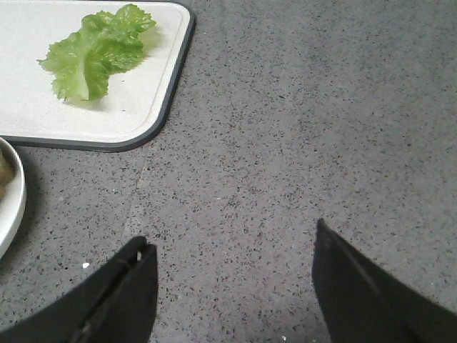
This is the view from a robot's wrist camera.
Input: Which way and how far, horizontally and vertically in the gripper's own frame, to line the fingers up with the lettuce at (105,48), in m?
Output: It's 0.138 m left and 0.053 m up in the gripper's frame.
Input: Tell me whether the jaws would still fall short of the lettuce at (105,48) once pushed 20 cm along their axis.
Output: yes
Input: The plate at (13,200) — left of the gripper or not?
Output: yes
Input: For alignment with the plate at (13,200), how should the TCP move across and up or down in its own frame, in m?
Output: To center the plate at (13,200) on the tool axis, the gripper moves 0.182 m left and 0.062 m down.
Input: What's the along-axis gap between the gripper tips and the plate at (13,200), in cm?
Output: Around 16.8 cm forward.
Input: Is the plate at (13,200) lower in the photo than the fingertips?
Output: No.
